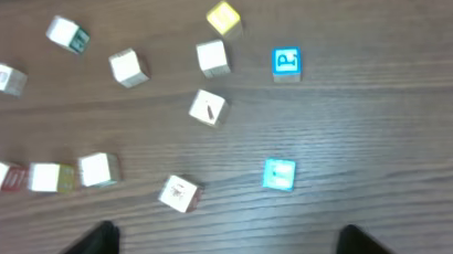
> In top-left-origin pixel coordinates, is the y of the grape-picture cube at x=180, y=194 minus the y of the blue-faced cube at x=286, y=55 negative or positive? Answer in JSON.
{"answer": "positive"}
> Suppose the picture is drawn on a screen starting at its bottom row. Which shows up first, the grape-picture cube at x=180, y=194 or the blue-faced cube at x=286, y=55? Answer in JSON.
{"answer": "the grape-picture cube"}
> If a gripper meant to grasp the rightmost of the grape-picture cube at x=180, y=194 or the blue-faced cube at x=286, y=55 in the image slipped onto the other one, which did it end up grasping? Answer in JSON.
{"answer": "the grape-picture cube"}
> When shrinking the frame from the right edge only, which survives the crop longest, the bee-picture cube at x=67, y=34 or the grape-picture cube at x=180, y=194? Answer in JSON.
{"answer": "the bee-picture cube"}
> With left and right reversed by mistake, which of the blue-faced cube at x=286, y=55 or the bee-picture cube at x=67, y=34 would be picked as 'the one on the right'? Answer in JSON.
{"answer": "the bee-picture cube"}
